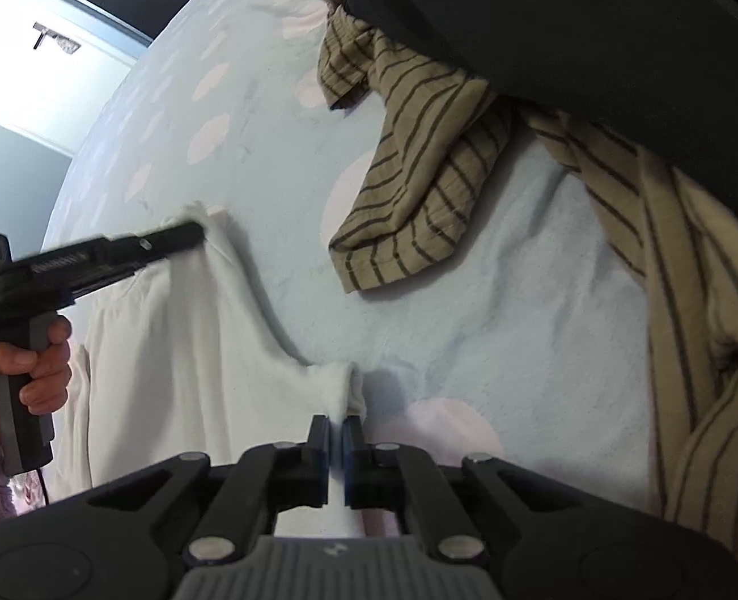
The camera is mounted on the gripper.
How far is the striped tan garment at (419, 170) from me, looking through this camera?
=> 17.1 cm.
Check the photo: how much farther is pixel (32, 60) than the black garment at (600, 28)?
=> 149.2 cm.
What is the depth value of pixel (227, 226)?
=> 31.0 cm.
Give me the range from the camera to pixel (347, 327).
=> 20.4 cm.
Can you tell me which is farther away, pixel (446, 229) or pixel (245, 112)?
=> Pixel (245, 112).
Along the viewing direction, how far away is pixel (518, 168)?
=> 17.2 cm.
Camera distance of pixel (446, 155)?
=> 16.6 cm.
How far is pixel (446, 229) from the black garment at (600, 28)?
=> 10.2 cm.
